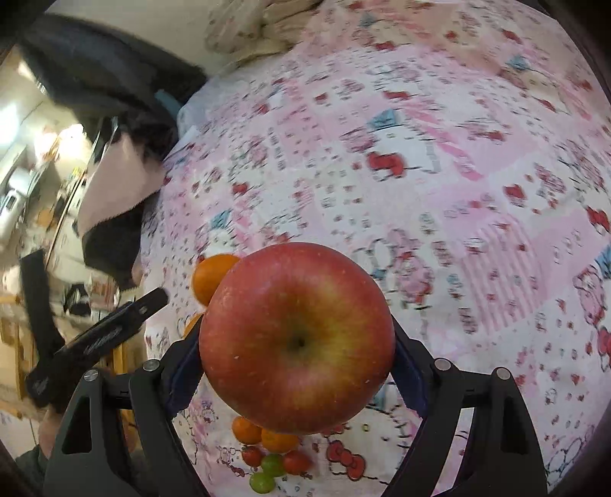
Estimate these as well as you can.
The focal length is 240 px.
From the lens, pixel (389, 148) is about 27.0 cm away.
The red apple at pixel (297, 338) has a depth from the camera of 8.0 cm.
The estimated distance from the red apple at pixel (297, 338) to pixel (325, 283) is 2.2 cm.
